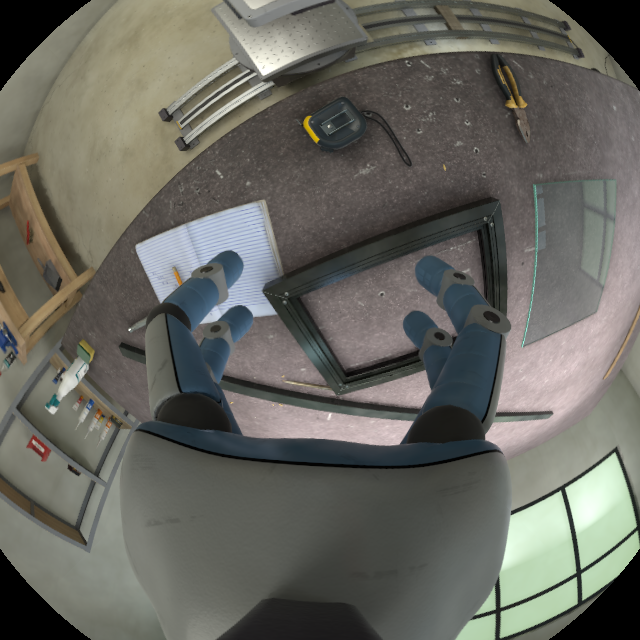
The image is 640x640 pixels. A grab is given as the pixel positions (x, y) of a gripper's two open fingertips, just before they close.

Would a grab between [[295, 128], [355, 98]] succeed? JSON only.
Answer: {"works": true}

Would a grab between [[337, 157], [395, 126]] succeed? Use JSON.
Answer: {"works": false, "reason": "slips"}

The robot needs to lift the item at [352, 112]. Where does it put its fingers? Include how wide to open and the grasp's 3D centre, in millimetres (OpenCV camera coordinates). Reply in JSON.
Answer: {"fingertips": [[307, 146], [365, 111]], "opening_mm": 88, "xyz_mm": [20, -235, 222]}

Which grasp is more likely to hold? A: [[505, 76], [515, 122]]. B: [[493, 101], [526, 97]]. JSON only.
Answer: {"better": "B", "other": "too_narrow"}

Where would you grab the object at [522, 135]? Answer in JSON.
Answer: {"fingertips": [[491, 91], [525, 92]]}

